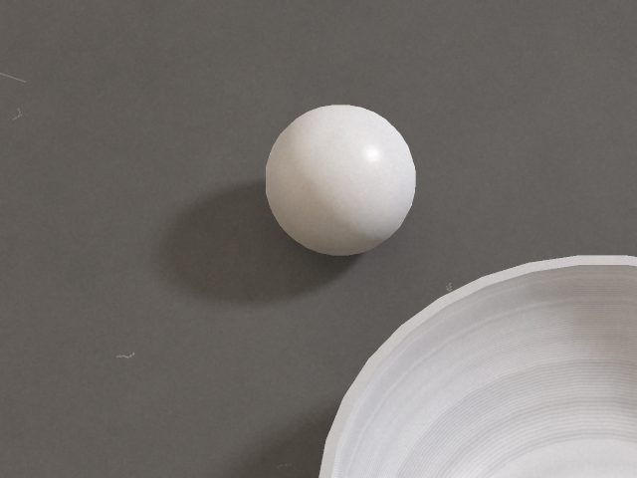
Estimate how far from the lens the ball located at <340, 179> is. ~60.8 centimeters
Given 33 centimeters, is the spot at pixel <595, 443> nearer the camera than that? no
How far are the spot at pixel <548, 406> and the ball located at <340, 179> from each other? ~8.3 centimeters
